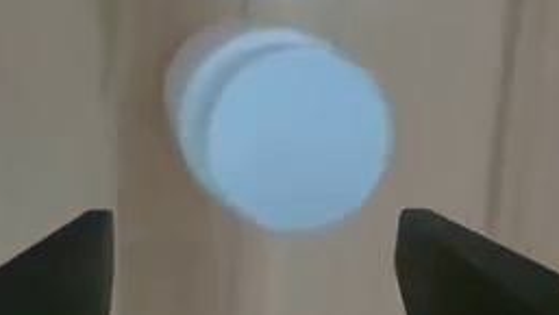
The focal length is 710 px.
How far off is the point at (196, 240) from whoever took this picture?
20.6 cm.
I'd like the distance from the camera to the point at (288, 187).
13.5 cm or so.
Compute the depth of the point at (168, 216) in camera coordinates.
That's 20.3 cm.
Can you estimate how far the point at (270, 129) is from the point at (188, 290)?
Around 9.3 cm.
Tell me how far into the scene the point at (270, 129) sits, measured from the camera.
About 13.1 cm.
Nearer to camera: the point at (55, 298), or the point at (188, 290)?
The point at (55, 298), I think.
